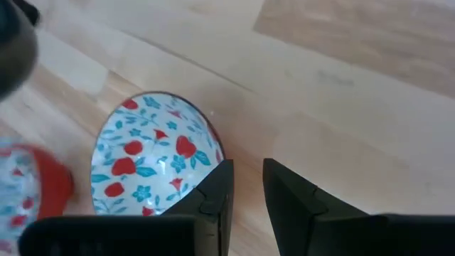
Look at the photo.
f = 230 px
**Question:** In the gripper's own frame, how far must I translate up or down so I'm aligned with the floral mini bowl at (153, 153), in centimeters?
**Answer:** 2.9 cm down

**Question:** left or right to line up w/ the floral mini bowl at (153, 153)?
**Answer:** Left

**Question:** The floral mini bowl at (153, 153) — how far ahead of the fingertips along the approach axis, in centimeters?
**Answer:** Approx. 7.8 cm

